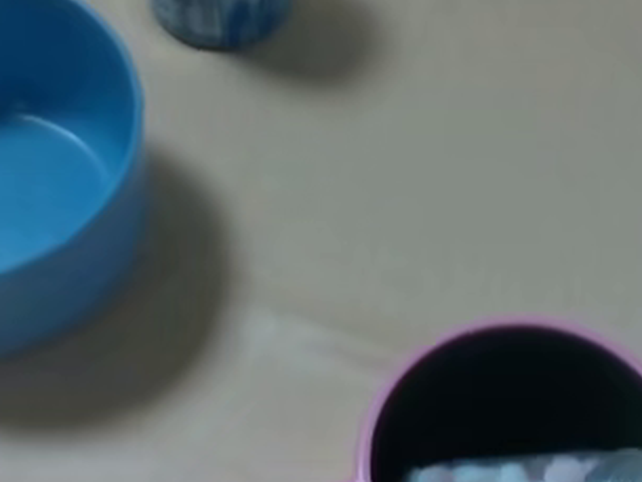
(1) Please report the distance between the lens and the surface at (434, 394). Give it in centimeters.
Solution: 33.9 cm
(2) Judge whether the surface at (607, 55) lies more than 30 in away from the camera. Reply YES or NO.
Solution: NO
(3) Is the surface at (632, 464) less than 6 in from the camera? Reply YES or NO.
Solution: NO
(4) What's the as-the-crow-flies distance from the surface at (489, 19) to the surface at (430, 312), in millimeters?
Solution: 128 mm
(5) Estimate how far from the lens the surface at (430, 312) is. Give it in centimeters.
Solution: 40.1 cm
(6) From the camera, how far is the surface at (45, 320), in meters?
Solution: 0.380 m
